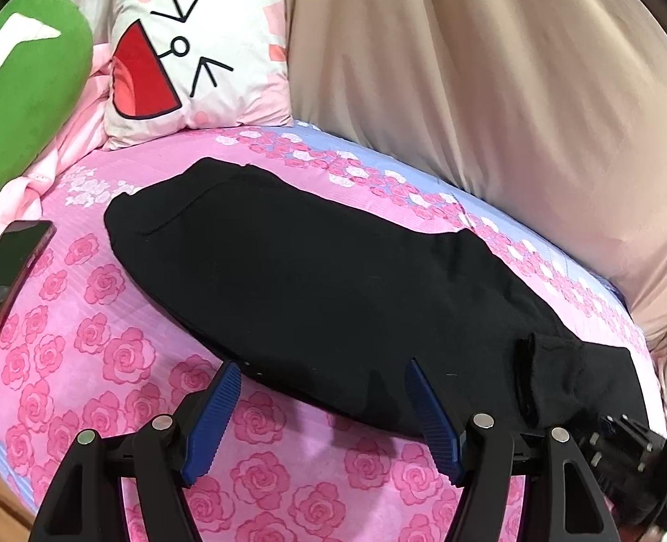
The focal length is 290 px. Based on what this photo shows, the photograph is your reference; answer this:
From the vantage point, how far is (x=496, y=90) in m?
0.341

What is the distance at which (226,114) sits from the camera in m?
0.412

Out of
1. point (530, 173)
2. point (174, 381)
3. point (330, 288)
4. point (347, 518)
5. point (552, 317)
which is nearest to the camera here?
point (347, 518)

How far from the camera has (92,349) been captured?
5.08 inches

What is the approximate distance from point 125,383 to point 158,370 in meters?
0.023

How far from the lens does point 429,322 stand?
0.210m

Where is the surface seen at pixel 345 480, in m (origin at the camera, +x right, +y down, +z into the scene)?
(0.008, 0.116, 0.128)

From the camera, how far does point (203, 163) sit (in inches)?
9.36

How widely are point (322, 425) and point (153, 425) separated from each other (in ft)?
0.363

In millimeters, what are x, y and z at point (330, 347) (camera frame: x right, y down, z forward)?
(-2, 46, 169)

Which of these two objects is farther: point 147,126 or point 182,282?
point 147,126

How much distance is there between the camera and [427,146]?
49.4 centimetres

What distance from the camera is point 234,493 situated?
106 mm

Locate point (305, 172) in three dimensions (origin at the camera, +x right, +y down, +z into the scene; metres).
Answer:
(-0.037, -0.137, 0.381)

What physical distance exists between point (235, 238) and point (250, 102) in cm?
37.1

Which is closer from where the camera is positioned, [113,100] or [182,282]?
[182,282]

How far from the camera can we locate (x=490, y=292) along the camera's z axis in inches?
10.28

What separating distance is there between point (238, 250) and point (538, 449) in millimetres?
196

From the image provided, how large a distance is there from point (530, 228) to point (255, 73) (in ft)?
2.048

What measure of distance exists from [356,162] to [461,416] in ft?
1.489

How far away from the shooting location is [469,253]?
279 mm

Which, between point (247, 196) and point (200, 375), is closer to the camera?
point (200, 375)

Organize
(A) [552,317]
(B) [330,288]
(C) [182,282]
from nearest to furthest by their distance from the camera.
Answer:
(C) [182,282] → (B) [330,288] → (A) [552,317]
